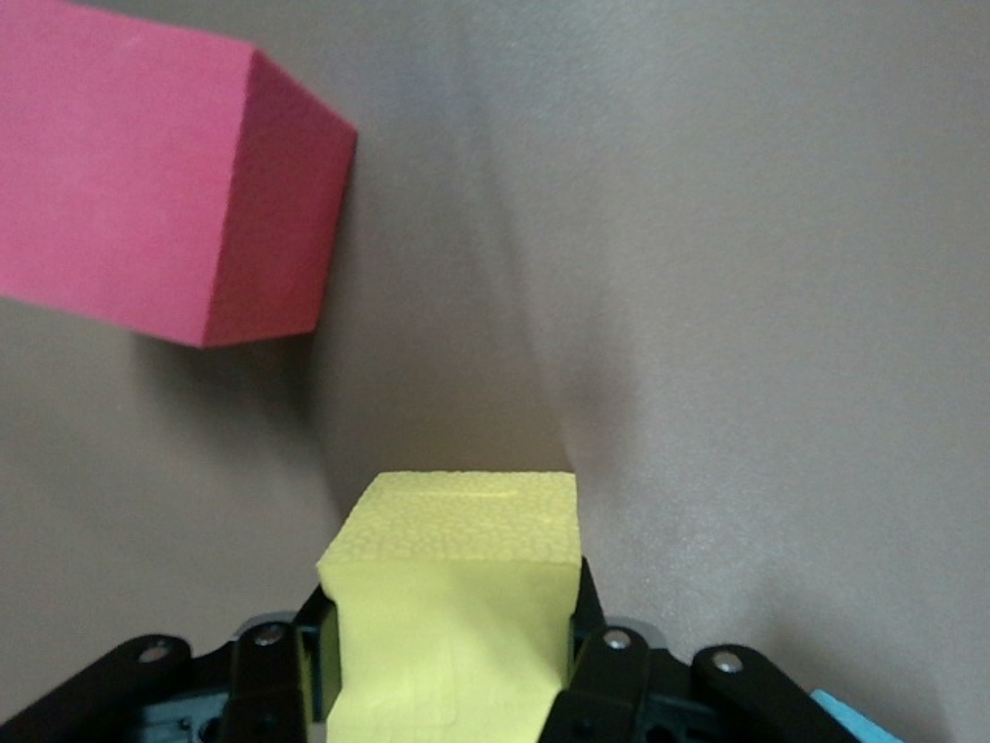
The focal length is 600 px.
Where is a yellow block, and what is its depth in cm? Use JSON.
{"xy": [452, 568], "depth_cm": 11.8}
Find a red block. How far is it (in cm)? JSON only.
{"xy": [174, 174], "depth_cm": 11.4}
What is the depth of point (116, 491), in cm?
19.1
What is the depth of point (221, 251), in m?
0.117
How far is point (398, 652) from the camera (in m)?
0.122
